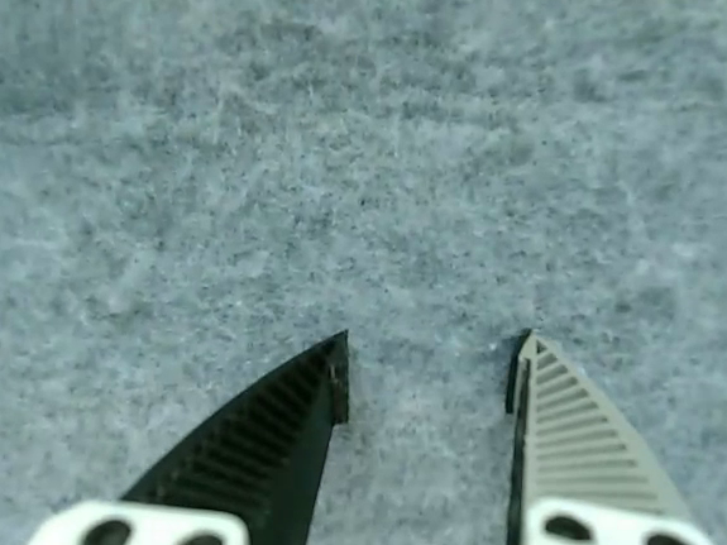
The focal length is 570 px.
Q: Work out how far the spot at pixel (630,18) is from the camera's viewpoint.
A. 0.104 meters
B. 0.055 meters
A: A
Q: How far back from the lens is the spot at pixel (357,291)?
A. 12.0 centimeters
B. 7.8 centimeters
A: A
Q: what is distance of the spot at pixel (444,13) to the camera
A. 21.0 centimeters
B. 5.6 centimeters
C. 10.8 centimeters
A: C
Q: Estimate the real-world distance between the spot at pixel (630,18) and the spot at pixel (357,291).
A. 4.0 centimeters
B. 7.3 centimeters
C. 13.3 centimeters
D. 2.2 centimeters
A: B
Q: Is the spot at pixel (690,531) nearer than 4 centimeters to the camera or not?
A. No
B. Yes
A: A
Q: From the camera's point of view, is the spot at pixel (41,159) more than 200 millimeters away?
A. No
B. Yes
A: A
